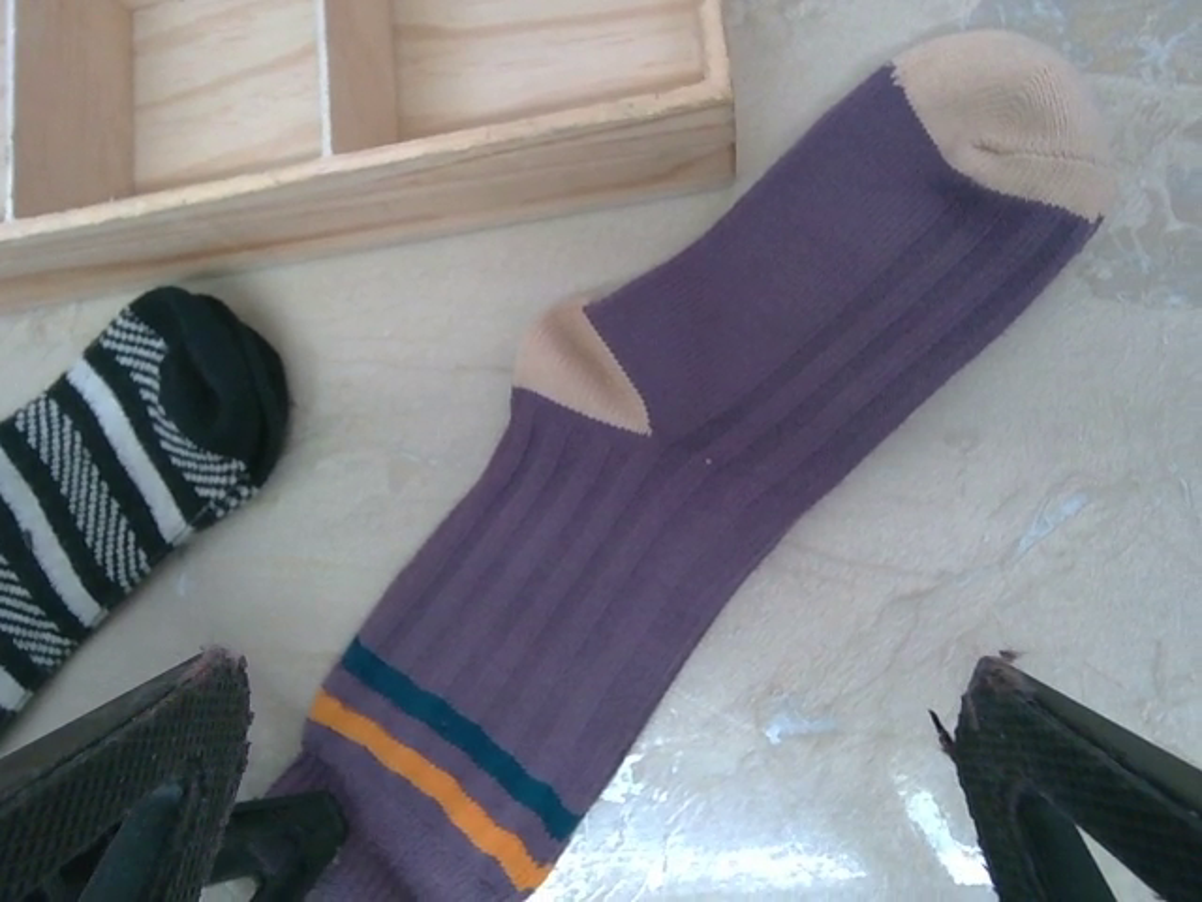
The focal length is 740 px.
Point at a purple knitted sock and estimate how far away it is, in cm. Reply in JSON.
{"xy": [695, 404], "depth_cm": 21.5}
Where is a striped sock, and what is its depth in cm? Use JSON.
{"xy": [156, 433], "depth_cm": 25.4}
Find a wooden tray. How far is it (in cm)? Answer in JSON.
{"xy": [184, 136], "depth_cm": 27.4}
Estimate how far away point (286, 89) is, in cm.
26.6
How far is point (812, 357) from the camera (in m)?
0.211
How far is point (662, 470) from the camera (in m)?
0.217
